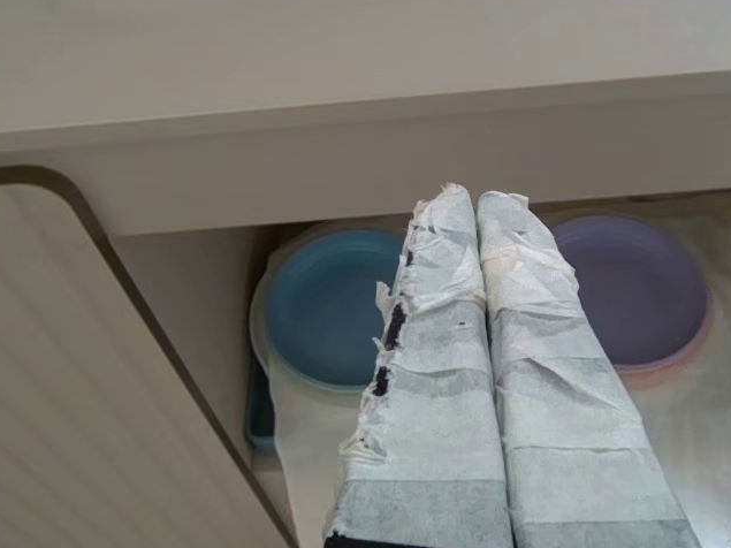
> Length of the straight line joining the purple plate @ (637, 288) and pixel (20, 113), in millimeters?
623 mm
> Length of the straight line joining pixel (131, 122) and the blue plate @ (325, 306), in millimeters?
452 mm
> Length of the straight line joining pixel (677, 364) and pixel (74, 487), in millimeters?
629 mm
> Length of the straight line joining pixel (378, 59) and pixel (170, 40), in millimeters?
131 mm
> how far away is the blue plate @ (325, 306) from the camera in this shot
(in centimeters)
84.2 cm
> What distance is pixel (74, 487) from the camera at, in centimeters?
78.8 cm
